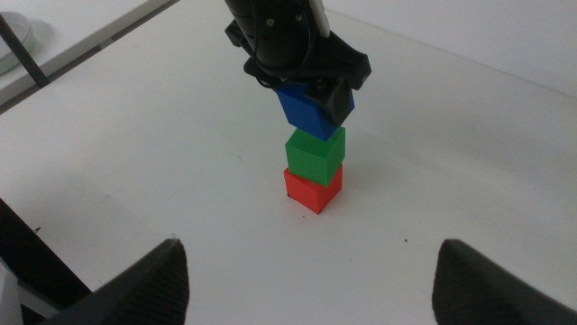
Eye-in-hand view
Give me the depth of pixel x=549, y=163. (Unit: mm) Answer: 514 mm.
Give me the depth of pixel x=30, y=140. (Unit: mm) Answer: 609 mm.
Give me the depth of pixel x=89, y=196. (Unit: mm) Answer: 539 mm.
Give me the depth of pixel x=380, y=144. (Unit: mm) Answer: 552 mm.
